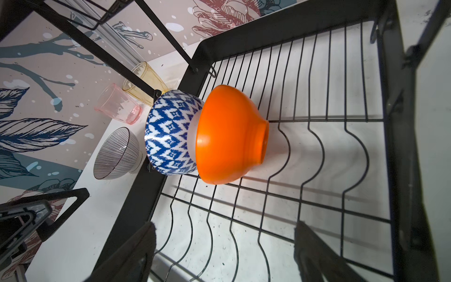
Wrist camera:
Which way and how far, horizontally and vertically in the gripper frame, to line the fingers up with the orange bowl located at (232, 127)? The gripper should go 9 mm right and 30 mm up.
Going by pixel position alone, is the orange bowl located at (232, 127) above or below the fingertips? In the 2D image, the orange bowl located at (232, 127) is above the fingertips.
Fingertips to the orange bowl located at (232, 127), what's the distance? About 80 mm straight-line.
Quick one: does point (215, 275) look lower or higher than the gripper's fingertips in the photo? Point (215, 275) is lower in the photo.
